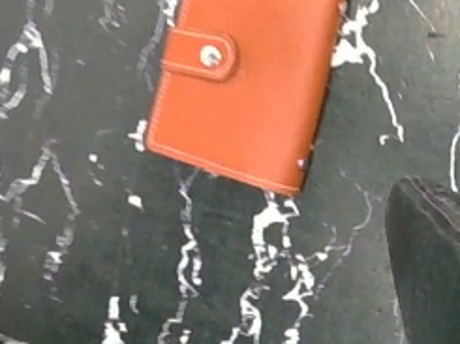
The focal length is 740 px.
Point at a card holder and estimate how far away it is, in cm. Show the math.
Pixel: (246, 66)
Edges: (164, 48), (327, 85)
Apparent size = √((327 - 164)² + (85 - 48)²) = 167 px
Actual size ≈ 8.0 cm
Depth = focal length · actual size / apparent size = 740 · 8.0 / 167 = 35.4 cm
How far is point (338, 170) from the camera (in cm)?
34.1
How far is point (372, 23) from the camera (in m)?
0.336
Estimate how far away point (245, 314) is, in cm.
35.9
